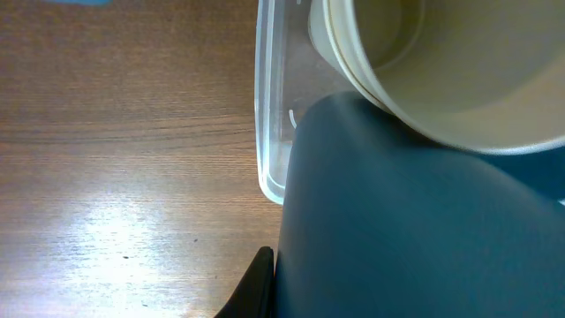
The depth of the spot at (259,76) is 6.7 inches.
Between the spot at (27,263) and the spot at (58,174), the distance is 5.5 inches.
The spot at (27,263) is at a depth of 13.7 inches.
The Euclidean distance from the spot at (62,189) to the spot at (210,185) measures 6.5 inches.
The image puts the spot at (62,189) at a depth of 12.2 inches.
